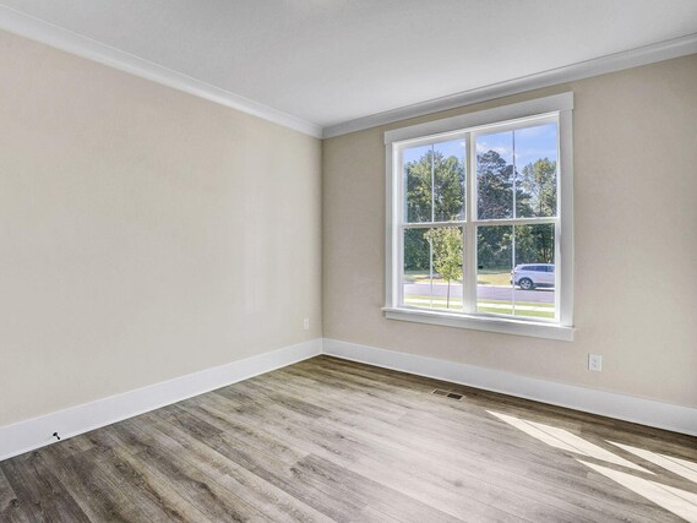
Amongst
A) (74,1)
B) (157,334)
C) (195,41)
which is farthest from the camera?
(157,334)

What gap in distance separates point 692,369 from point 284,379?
3.11m

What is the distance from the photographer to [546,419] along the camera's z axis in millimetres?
2736

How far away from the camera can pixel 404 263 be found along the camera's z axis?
13.1 feet

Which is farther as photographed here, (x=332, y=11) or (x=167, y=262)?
(x=167, y=262)

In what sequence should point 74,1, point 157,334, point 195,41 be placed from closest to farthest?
point 74,1, point 195,41, point 157,334

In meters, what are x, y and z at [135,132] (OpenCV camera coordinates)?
(-1.58, -0.95, 2.83)

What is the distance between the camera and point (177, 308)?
310 centimetres

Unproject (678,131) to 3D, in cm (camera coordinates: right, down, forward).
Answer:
(221, -87, 255)

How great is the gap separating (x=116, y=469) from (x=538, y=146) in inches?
146

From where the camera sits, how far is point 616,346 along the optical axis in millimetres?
2778

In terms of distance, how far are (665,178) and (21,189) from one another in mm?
4145

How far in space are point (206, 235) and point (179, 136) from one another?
830 mm

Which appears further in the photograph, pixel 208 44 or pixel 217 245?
pixel 217 245

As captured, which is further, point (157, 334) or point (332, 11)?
point (157, 334)

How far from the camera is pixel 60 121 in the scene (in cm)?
246

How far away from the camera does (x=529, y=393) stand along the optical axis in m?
3.13

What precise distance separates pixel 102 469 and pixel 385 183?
10.6 feet

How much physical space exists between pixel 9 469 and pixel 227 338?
1638 mm

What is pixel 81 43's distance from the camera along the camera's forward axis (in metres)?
2.50

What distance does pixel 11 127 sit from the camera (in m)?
2.27

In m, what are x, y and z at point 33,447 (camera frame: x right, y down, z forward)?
(-1.92, 1.14, 2.33)

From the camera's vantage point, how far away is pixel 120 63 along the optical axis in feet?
8.89
